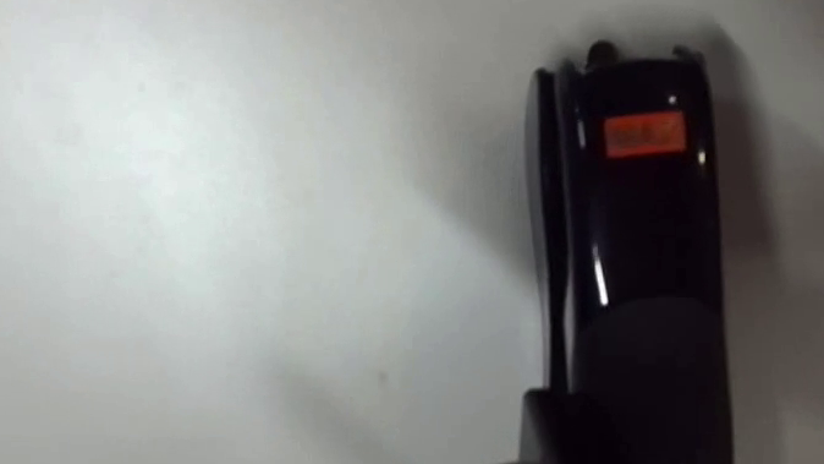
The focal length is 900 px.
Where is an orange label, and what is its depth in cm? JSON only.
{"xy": [638, 134], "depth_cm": 17.4}
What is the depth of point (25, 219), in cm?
22.9
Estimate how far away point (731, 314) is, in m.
0.228
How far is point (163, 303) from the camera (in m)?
0.236
